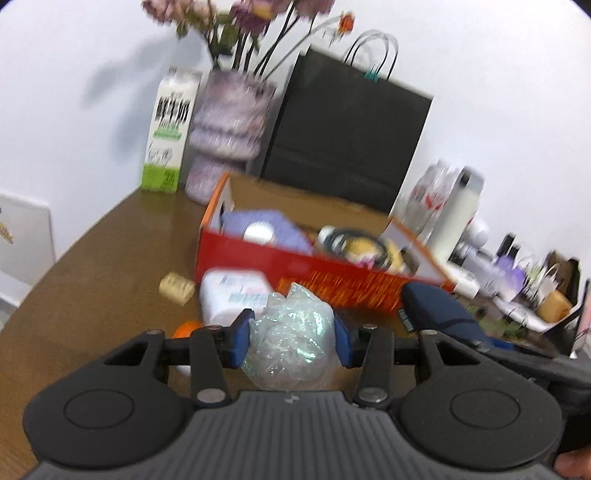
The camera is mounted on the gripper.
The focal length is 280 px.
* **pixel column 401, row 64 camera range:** 0.48 metres
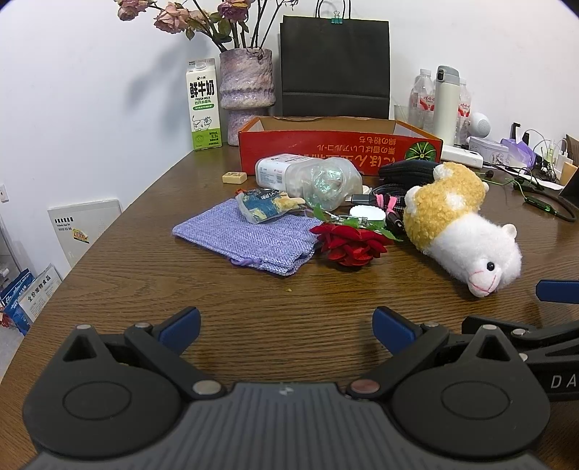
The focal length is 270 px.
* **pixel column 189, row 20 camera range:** 0.40 metres
